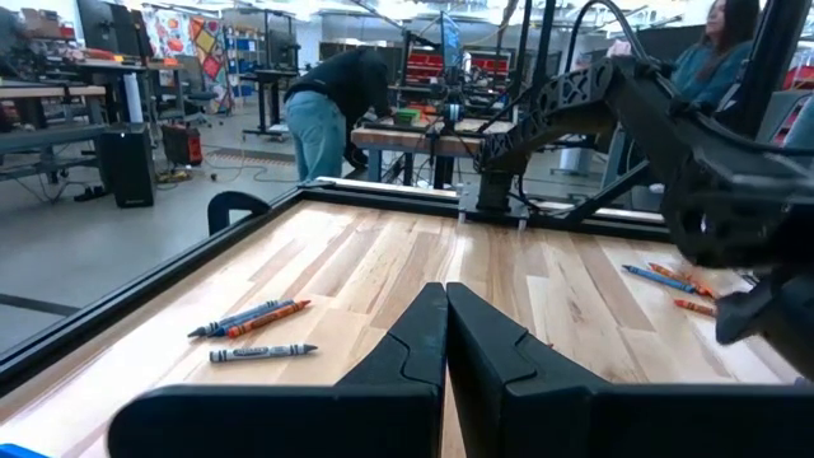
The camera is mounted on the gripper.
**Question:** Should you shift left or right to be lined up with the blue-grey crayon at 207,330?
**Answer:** left

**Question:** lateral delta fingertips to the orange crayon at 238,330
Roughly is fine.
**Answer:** left 18 centimeters

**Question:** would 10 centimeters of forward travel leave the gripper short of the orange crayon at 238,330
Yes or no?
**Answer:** yes

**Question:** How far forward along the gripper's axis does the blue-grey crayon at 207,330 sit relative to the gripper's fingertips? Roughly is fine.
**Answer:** 24 centimeters

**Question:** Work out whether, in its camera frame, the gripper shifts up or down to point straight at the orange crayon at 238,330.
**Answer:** down

